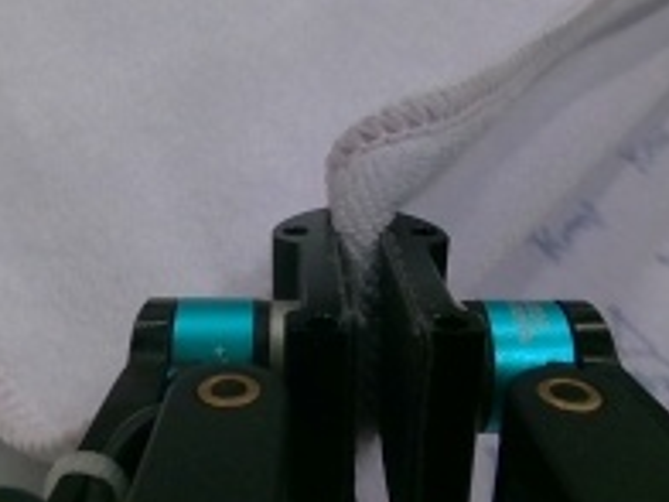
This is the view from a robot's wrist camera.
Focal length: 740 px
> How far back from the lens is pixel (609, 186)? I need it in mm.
207 mm.
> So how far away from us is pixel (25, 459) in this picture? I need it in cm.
9.5 cm.
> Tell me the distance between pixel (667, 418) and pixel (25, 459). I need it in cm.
7.7 cm.
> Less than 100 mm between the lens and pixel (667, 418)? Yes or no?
Yes.
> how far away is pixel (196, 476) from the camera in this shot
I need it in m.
0.060 m.
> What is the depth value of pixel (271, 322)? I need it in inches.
3.4 in.
